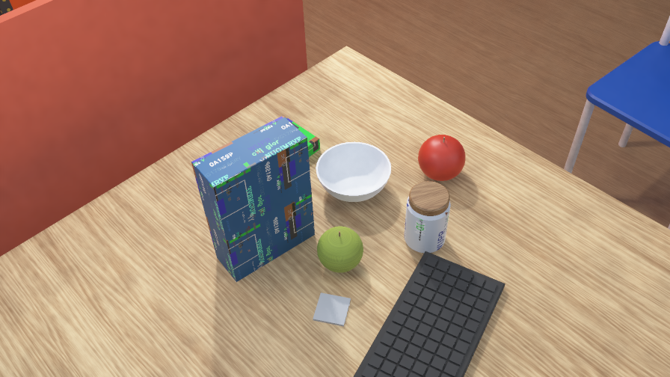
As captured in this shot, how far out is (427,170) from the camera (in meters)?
1.104

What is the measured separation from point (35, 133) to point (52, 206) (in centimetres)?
17.5

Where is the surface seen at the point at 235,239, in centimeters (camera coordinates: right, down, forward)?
(-14.3, 7.4, 93.9)

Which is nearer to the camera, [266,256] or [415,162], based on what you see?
[266,256]

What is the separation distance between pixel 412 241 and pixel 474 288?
0.120 m

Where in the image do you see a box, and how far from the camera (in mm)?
(257,196), 911 mm

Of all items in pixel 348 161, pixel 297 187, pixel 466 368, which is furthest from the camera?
pixel 348 161

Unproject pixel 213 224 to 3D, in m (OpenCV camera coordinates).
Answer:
(-0.176, 0.051, 0.943)

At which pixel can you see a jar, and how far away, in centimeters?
(427, 217), 96.5 centimeters

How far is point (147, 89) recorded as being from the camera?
1281 millimetres

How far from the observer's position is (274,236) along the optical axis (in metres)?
0.995

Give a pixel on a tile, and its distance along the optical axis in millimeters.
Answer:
(332, 309), 961 millimeters

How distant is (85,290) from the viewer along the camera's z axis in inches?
39.41

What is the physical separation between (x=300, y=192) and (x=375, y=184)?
19.8cm

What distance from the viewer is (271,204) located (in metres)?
0.943

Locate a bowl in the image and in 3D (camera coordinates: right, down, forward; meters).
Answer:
[353, 171], at (0.032, -0.030, 1.150)

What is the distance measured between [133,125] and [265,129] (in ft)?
1.622

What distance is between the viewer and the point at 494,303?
0.949 m

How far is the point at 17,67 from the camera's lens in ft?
3.495

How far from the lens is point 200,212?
43.37 inches

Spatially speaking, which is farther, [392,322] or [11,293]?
[11,293]
